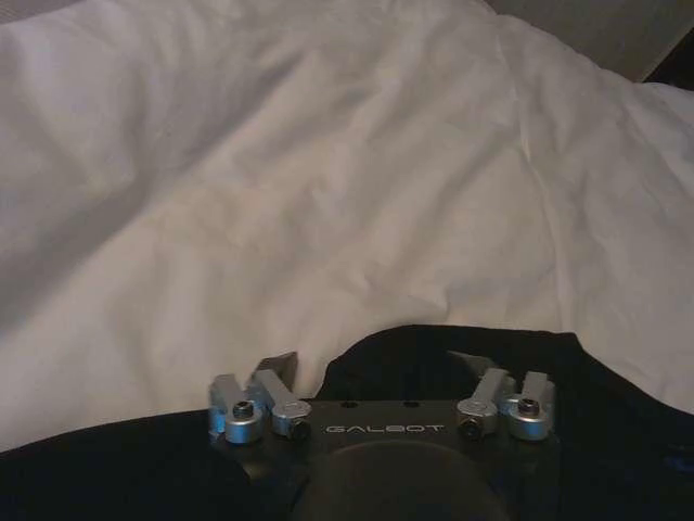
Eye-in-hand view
How far does point x=511, y=178 lie from the point of view of this shot, in centimeters?
Answer: I'd estimate 45.4 cm.
point x=124, y=427 further from lens than point x=275, y=75
Yes or no?
Answer: no
Point x=275, y=75 to point x=511, y=178, how far, in centimeters?
Answer: Close to 26.1 cm.
Does point x=530, y=132 fall at a range of less than 20 cm from the camera? Yes or no?
Answer: no
What's the distance to point x=217, y=63 from the camera position, in centimeters?
Answer: It's roughly 35.2 cm from the lens.
For this image, determine the depth of point x=26, y=117. Report lengths in centimeters.
Answer: 23.6 cm, roughly.
Could you work out the distance between point x=217, y=63 and point x=124, y=427, in centimeters?
Answer: Straight line: 29.7 cm.
